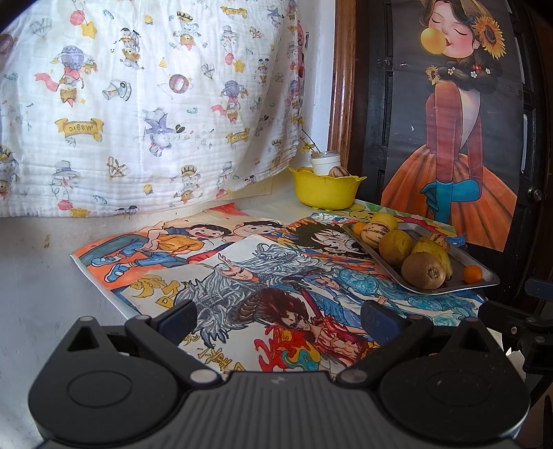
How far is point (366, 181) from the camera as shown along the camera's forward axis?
1.01m

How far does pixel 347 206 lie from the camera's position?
27.91 inches

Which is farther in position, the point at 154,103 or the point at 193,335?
the point at 154,103

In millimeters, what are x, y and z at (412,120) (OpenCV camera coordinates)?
(532, -474, 838)

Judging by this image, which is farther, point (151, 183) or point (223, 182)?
point (223, 182)

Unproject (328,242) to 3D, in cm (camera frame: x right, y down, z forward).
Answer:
(8.9, 0.5, 45.9)

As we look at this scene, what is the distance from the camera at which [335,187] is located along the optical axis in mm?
643

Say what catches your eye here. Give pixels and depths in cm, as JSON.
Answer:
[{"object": "patterned white cloth", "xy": [138, 103], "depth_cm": 29.2}, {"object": "white jar", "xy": [325, 162], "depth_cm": 65.7}, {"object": "kiwi", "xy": [423, 271], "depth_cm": 27.2}, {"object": "tray", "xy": [458, 260], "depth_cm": 39.1}]

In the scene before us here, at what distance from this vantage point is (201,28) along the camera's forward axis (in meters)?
0.33

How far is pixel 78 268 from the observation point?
0.867 ft

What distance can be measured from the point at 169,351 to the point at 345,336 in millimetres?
181

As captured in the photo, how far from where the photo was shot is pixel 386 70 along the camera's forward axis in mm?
823

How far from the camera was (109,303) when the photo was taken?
0.729ft

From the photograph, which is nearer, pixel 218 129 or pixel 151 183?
pixel 151 183

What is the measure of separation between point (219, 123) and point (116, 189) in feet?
0.73

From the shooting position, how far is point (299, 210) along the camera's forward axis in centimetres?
67.0

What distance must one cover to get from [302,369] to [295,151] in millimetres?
659

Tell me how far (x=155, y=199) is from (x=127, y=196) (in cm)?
5.2
